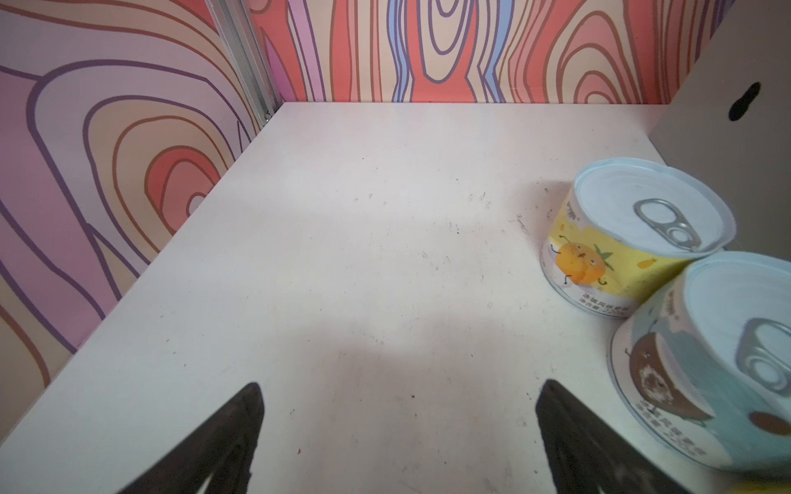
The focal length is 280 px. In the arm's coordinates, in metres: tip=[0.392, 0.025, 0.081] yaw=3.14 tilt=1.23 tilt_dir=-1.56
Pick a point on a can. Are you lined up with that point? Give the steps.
Can: at (641, 220)
Where the gripper would land if it went straight down: (402, 444)
Gap right in the image ≈ 0.133 m
Gap up in the image ≈ 0.081 m
Image right, in the arm's axes = (cos(yaw), sin(yaw)) = (cos(3.14), sin(3.14)) = (-1.000, 0.002)
Image up, in the arm's axes = (-sin(yaw), cos(yaw)) = (-0.002, -1.000)
Move = gap right × image right + gap up × image up = 0.133 × (-1.000, 0.002) + 0.081 × (-0.002, -1.000) = (-0.133, -0.081) m
Goal = tip + move = (0.392, 0.025) + (-0.133, -0.081) = (0.259, -0.056) m
Distance to move = √((-0.133)² + (-0.081)²) = 0.156 m
Lined up (within 0.02 m)? 0.156 ≥ 0.02, so no
